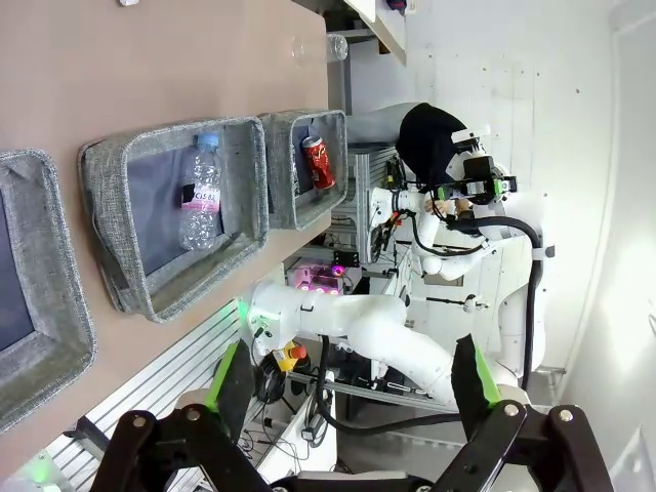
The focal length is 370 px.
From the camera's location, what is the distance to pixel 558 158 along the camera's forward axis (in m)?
2.88

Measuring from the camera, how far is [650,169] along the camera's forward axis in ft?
6.48

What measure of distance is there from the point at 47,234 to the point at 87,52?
216 millimetres

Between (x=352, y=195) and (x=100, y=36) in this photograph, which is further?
(x=352, y=195)

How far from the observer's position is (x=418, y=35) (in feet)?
9.93

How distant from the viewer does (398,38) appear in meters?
2.45

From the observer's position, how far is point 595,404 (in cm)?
265.5

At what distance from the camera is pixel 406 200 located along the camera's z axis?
6.408 feet

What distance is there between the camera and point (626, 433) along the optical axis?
6.365ft

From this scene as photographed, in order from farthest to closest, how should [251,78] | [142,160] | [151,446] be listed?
1. [251,78]
2. [142,160]
3. [151,446]

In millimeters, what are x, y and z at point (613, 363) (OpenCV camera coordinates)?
(2417, 961, 2451)

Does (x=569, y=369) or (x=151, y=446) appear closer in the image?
(x=151, y=446)

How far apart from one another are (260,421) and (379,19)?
7.289 ft

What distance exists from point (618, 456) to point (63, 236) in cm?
341.4

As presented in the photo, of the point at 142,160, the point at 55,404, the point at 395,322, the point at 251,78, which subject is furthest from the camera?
the point at 395,322

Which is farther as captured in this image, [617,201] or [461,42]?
[461,42]

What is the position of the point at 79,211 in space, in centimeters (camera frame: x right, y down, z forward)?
(-29.3, -4.7, 35.7)

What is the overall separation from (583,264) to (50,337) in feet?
12.76

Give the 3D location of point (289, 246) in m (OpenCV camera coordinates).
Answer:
(-0.103, -0.013, 0.866)

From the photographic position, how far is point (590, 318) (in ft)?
10.16

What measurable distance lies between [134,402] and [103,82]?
0.58m

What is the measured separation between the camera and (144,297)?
14.74 inches

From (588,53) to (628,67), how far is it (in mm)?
430
